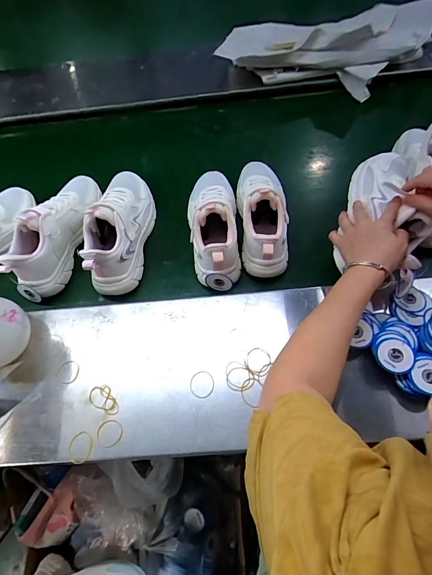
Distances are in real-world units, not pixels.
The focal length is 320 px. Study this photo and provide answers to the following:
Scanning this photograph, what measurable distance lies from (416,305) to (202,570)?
2.176 ft

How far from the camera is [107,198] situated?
1.970 feet

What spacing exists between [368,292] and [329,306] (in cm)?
5.7

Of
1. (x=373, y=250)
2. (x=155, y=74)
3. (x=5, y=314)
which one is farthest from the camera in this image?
(x=155, y=74)

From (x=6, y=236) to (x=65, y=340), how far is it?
0.265 meters

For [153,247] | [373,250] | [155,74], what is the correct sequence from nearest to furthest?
[373,250]
[153,247]
[155,74]

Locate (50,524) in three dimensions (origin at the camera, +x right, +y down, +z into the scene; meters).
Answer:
(-0.370, 0.530, 0.725)

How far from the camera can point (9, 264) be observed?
1.703ft

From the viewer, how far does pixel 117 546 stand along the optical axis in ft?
2.198

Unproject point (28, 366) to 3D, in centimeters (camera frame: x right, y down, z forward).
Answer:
(-29.6, 12.5, 51.0)

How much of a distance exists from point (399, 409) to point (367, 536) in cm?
34.3

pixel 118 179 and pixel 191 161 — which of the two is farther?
pixel 191 161

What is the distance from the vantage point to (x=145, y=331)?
52.8 cm

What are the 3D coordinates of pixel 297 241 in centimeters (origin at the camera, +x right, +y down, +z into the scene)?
(15.3, -8.6, 60.8)

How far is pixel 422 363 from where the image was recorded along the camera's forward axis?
0.425 metres

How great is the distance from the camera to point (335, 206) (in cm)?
66.1

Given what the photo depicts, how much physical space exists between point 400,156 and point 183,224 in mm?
423

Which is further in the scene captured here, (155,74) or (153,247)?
(155,74)

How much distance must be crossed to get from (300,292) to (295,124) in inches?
18.77

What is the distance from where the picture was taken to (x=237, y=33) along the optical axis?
0.810m

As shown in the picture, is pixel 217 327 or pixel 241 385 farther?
pixel 217 327

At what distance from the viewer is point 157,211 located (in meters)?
0.682

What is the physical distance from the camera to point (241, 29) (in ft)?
2.670
